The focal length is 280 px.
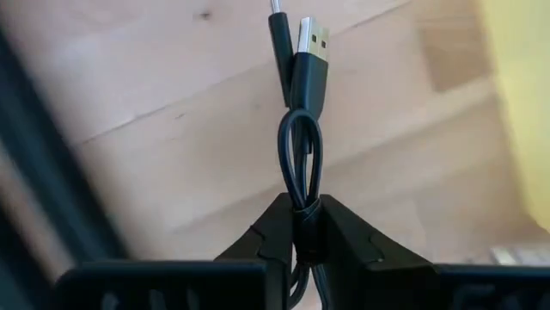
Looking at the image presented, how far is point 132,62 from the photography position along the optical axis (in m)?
0.145

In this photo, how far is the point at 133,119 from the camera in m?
0.152

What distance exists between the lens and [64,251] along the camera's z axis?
6.19 inches

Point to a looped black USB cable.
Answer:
(300, 129)

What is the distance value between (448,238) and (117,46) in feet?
0.696

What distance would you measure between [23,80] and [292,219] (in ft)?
0.528

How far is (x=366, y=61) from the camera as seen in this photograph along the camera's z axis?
0.142m

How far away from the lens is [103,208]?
0.161 metres

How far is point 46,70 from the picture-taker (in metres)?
0.147

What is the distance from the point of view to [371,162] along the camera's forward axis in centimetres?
15.3

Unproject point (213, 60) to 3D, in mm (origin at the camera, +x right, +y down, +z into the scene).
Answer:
(-33, -50, 144)

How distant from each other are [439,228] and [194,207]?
0.143 meters

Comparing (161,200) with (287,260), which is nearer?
(287,260)

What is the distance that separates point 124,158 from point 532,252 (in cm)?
24.2

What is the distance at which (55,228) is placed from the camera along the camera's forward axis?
6.09 inches

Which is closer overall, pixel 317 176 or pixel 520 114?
pixel 317 176

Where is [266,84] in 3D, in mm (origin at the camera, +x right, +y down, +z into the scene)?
(-6, -38, 146)

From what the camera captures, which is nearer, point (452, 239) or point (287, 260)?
point (287, 260)
